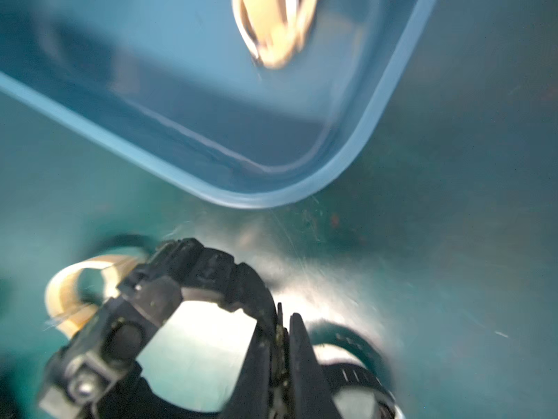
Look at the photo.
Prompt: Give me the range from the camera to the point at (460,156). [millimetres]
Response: 148 mm

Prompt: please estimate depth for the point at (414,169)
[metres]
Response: 0.151 m

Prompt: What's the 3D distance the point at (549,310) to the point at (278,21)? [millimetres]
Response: 227 mm

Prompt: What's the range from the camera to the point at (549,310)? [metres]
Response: 0.147 m

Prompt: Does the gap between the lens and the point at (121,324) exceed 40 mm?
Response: yes

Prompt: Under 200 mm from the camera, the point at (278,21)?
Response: yes

